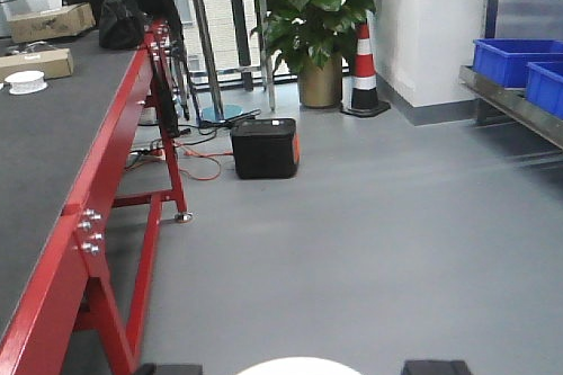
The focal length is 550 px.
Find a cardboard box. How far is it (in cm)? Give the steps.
Position in the image: (72, 20)
Endpoints: (11, 31), (92, 16)
Size in the image = √((92 - 11)² + (31 - 16)²) = 82 px
Actual size ≈ 30.3 cm
Distance from the camera = focal length × actual size / size in the image = 550 × 30.3 / 82 = 203.2 cm
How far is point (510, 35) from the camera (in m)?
2.975
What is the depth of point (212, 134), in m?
3.154
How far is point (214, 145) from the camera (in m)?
3.047
